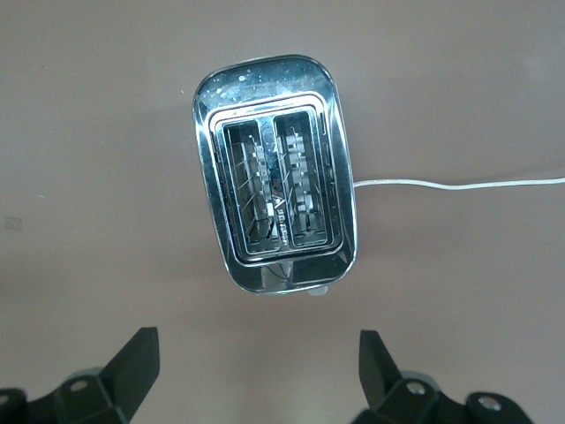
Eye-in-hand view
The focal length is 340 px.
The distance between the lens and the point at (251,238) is 379 millimeters.
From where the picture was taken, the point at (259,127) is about 345 millimeters away.
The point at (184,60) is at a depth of 506 millimeters.
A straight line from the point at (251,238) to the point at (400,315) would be 344 millimeters long.
